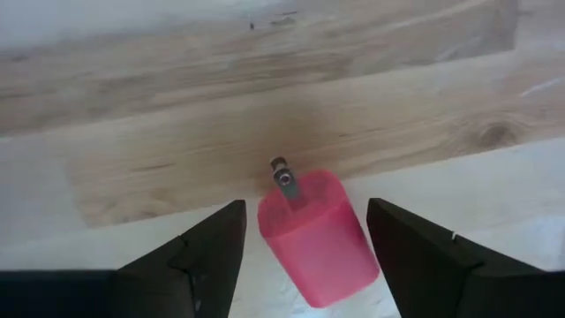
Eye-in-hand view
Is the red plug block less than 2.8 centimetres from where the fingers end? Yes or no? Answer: yes
